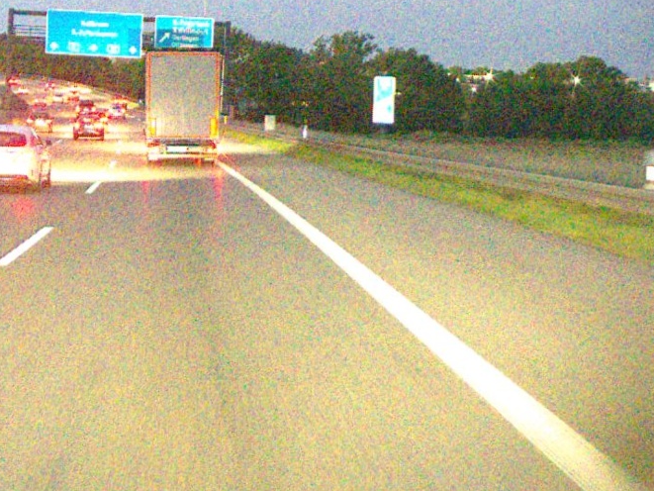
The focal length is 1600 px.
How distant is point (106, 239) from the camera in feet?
70.6

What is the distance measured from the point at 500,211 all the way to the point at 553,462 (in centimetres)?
2123

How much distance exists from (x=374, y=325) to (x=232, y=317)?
1.23 metres

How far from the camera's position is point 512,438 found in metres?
8.10

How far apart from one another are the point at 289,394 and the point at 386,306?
4.61 meters

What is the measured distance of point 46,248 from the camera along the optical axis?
19526 millimetres

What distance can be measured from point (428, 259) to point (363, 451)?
11058mm

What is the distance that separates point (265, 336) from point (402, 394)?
276 centimetres

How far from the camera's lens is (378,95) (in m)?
55.3

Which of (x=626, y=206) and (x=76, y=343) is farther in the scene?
(x=626, y=206)

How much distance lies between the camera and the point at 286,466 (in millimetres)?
7354

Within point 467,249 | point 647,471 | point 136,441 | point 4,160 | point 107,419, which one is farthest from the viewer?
point 4,160

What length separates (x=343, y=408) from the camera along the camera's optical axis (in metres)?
8.95

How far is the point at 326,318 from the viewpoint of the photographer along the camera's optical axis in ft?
43.1

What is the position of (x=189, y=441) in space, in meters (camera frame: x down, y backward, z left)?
(0.91, -7.87, 0.68)

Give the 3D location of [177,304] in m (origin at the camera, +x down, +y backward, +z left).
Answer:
(0.48, -13.93, 1.31)

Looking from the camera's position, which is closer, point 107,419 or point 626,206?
point 107,419

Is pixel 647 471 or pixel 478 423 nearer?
pixel 647 471

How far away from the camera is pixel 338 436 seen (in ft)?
26.5

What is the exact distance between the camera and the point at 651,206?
21427 millimetres

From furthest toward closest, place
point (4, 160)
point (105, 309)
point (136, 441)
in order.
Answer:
point (4, 160)
point (105, 309)
point (136, 441)

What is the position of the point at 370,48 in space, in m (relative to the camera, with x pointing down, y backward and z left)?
(-6.52, -55.12, -1.49)

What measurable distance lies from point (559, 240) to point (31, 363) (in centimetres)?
1317
